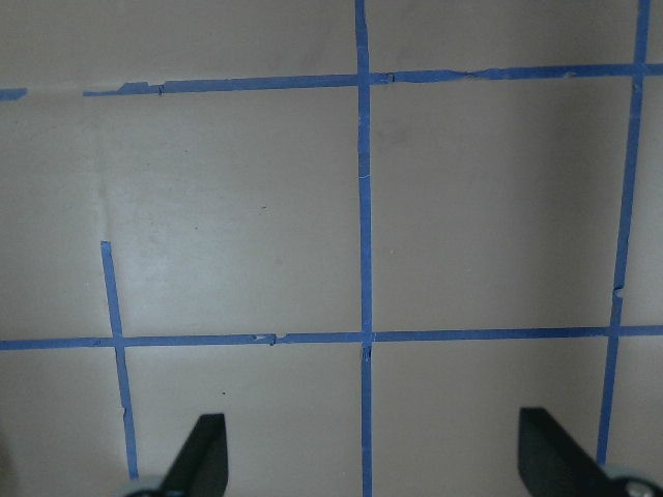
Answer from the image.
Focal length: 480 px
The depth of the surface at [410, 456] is 50.0 centimeters.
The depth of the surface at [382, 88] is 42.3 centimeters.
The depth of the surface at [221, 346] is 47.9 centimeters.
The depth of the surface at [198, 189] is 44.7 centimeters.
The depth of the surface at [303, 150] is 43.7 centimeters.
